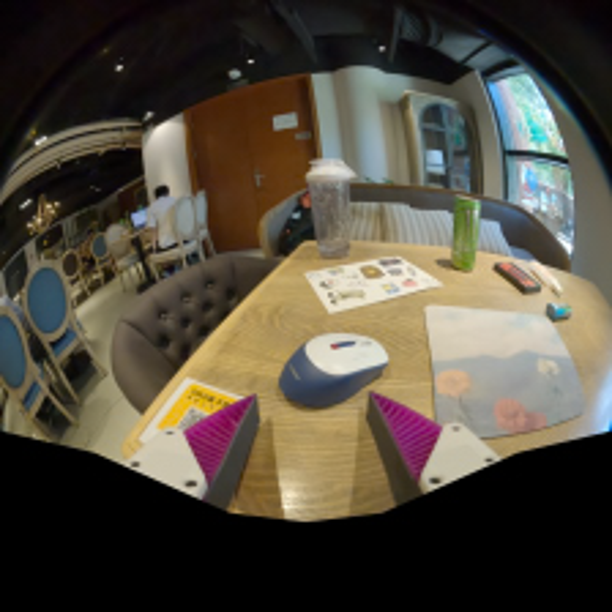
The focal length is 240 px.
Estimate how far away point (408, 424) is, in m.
0.104
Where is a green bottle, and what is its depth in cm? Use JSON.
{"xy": [465, 225], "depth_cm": 37.0}
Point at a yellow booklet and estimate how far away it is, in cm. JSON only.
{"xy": [192, 400], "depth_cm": 22.2}
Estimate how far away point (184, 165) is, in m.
2.621
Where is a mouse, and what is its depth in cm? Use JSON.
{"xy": [326, 370], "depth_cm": 20.5}
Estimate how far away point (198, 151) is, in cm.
266.1
